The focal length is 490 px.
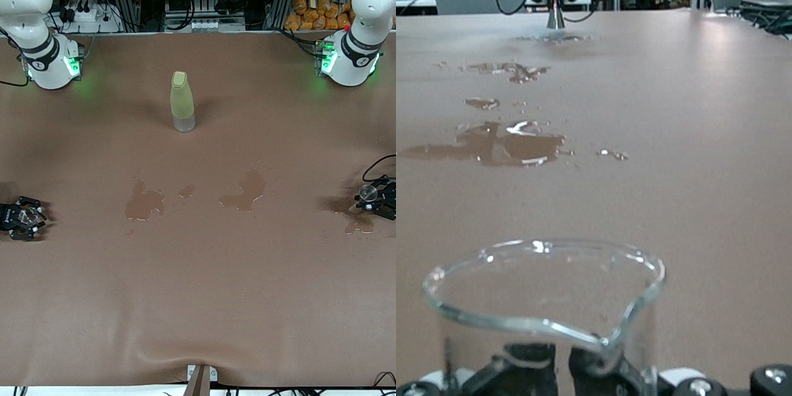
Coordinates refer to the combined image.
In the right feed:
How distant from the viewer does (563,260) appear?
0.255 meters

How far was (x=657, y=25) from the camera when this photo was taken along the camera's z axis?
1.261m

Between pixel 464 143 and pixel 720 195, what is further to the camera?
pixel 464 143

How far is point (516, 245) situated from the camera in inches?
10.57

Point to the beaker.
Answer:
(544, 319)

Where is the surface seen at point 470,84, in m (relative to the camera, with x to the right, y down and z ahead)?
(-0.167, -0.154, 0.651)

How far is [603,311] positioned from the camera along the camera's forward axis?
218mm

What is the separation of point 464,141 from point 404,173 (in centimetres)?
7.6

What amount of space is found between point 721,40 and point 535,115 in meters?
0.615

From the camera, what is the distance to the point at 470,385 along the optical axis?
0.479 feet

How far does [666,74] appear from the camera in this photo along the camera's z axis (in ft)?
2.241

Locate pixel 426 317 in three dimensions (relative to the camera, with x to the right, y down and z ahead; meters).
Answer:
(-0.074, 0.053, 0.222)

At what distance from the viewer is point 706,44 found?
0.943 meters

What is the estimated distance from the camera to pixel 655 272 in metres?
0.245

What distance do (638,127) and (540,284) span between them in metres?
0.261

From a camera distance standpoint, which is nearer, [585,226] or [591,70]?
[585,226]

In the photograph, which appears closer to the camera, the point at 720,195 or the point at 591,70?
the point at 720,195

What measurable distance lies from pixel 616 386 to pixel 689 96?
19.41 inches
